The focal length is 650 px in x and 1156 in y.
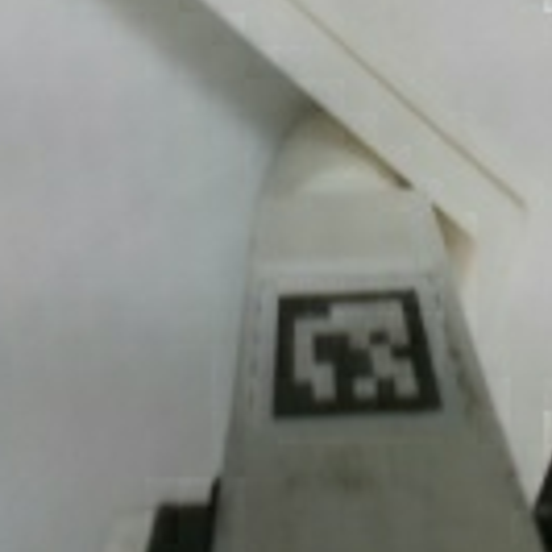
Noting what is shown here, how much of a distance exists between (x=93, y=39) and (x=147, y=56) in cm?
1.1

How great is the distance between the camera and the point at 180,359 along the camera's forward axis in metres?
0.155

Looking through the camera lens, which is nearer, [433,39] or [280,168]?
[433,39]

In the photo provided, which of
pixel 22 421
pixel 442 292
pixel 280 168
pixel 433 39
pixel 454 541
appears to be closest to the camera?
pixel 454 541

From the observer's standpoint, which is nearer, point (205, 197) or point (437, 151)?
point (437, 151)

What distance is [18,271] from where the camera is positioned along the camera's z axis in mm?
152

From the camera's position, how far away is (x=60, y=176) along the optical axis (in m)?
0.147

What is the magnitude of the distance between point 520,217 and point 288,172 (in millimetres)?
45

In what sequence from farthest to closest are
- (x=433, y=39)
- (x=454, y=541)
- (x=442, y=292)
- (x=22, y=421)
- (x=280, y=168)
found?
(x=22, y=421) → (x=280, y=168) → (x=433, y=39) → (x=442, y=292) → (x=454, y=541)

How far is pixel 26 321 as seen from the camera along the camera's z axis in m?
0.154

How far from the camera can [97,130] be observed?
14.4 centimetres

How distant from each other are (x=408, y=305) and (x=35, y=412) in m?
0.105

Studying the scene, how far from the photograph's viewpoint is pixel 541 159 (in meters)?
0.117

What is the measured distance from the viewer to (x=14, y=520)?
0.165 metres

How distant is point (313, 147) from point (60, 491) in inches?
3.18

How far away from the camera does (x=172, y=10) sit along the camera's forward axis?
13.8 cm

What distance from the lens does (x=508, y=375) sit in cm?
12.6

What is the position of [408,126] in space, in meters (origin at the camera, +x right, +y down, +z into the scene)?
(0.024, -0.015, 0.116)

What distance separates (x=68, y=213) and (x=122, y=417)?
30 mm

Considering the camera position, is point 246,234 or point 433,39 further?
point 246,234

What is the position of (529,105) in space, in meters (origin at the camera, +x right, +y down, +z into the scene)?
(0.046, -0.017, 0.115)

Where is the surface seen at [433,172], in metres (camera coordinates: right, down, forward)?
(0.029, -0.011, 0.118)
